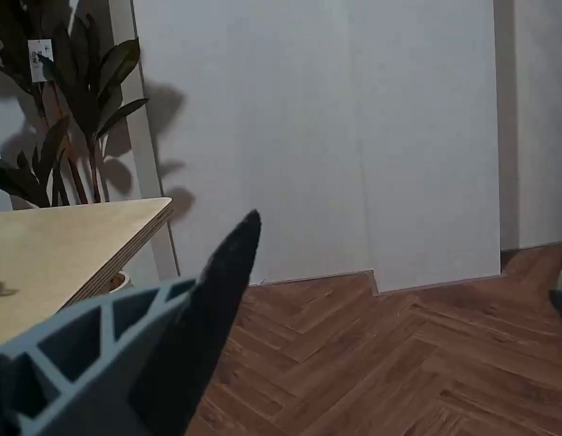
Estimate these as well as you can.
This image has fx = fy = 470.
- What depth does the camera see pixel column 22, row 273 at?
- 0.47 m
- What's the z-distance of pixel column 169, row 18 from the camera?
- 1.72 m
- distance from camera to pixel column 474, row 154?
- 1.59 m
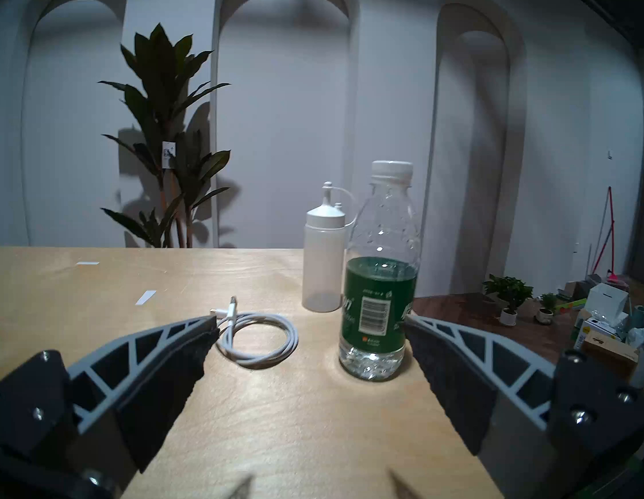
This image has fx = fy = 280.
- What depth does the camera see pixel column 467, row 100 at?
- 1.86 m
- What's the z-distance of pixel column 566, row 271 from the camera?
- 2.27 m
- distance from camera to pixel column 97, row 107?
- 1.36 m
